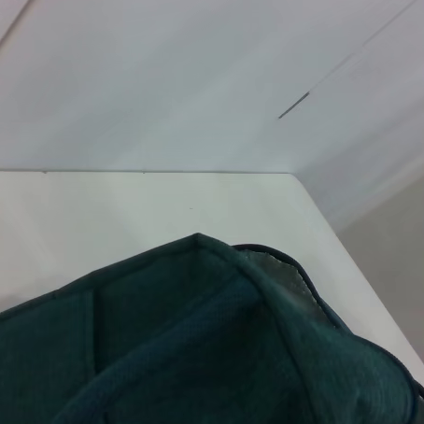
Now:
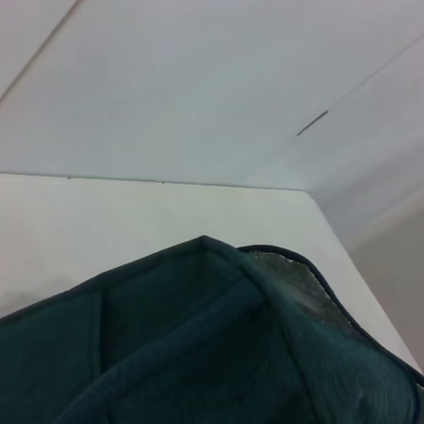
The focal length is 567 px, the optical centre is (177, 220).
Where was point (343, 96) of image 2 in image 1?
[324, 77]
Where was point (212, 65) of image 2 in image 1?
[187, 51]
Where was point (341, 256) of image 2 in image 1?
[329, 238]
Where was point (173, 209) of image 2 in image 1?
[155, 199]
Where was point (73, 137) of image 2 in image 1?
[46, 130]
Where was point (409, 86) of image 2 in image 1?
[391, 64]
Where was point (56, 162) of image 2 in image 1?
[30, 156]
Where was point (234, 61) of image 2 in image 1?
[210, 45]
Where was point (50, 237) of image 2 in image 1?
[28, 234]
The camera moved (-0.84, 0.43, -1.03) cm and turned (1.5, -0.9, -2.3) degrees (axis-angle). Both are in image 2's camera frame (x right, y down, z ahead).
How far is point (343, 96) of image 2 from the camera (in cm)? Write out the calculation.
Match in image 1: (324, 77)
Lens distortion: small
With the camera's turn undone = (324, 77) rotated by (-1.5, 0.9, 2.3) degrees = (338, 98)
Disparity in x = 338 - 343 = -5 px, too small to triangulate
Depth by eye: about 61.3 cm
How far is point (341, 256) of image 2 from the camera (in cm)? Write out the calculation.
Match in image 1: (329, 238)
Lens distortion: small
With the camera's turn undone = (329, 238) rotated by (-1.5, 0.9, 2.3) degrees = (338, 259)
Disparity in x = 338 - 341 = -3 px, too small to triangulate
Depth by eye: about 83.8 cm
